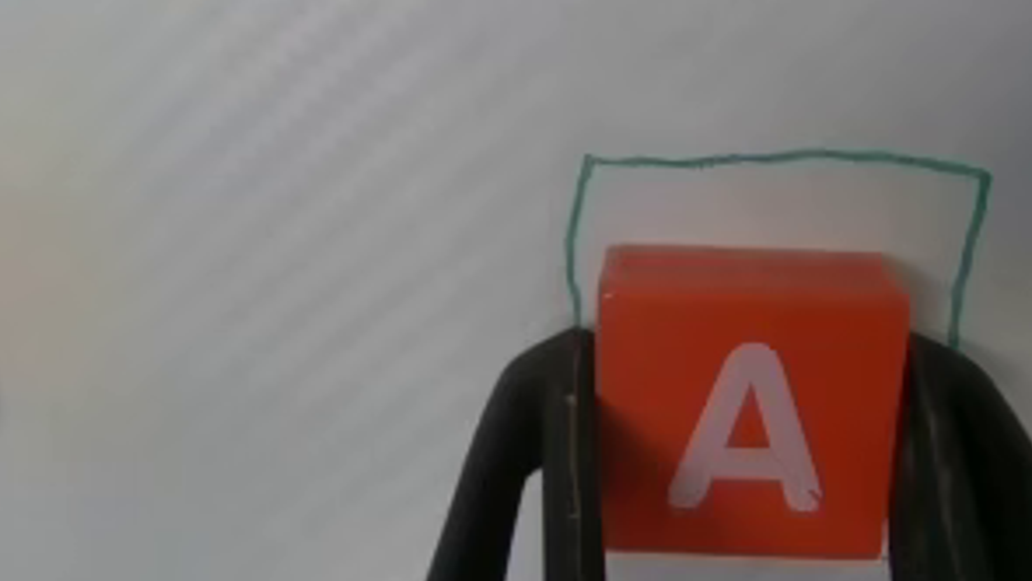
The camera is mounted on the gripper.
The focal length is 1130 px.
For the orange block at (746, 334), the width is 29 mm.
The depth of the orange block at (746, 334) is 106 mm.
